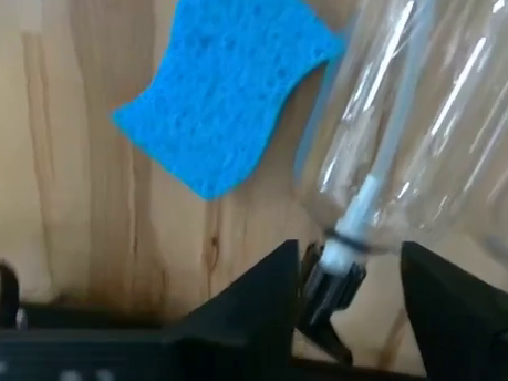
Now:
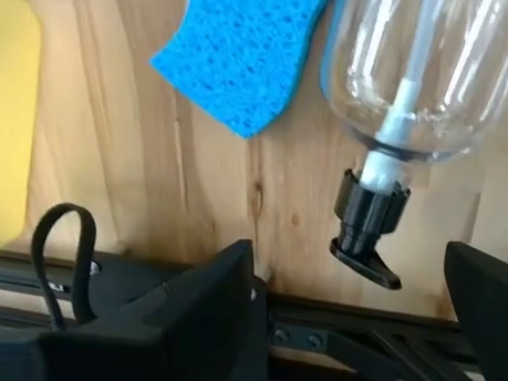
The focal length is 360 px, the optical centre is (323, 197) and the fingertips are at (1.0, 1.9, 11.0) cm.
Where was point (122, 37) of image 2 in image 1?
[78, 82]
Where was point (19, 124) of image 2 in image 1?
out of view
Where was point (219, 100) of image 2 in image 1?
[183, 162]
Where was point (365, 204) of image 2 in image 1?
[324, 284]
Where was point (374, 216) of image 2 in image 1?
[331, 296]
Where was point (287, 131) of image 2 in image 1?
[249, 193]
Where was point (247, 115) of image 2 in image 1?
[211, 179]
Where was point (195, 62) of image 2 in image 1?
[161, 123]
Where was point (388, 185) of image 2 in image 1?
[346, 268]
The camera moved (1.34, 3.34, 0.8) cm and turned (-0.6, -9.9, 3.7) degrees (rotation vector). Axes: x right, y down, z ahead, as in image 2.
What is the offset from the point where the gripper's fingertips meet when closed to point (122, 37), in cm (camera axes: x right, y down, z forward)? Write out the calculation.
Same point in image 1: (78, 82)
Lens distortion: small
Without the rotation = (78, 82) rotated by (0.6, 9.9, -3.7) degrees = (153, 102)
Shift in y = 102 - 37 = 65 px
Pixels from centre = 102 - 197 = -95 px
Depth = (focal length · move down - pixels from centre · move ahead) / shift = (360 · 3.34 - (-95) · 0.8) / 65 = (1202.4 - (-76)) / 65 = 1278.4 / 65 = 19.7 cm
Right of the camera ≈ -11.2 cm
Down from the camera ≈ -8.9 cm
Offset = (right, down, depth) - fingertips = (-11.2, -8.9, 19.7) - (1.0, 1.9, 11.0) = (-12.2, -10.8, 8.7) cm
Would closing now pinch that exact spot? no
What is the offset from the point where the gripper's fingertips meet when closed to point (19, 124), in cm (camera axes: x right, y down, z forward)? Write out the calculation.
Same point in image 1: out of view, so can't triangulate
Depth ≈ 21.5 cm
Right of the camera ≈ -18.4 cm
Down from the camera ≈ -4.4 cm
Offset = (right, down, depth) - fingertips = (-18.4, -4.4, 21.5) - (1.0, 1.9, 11.0) = (-19.4, -6.3, 10.5) cm
Would closing now pinch that exact spot? no
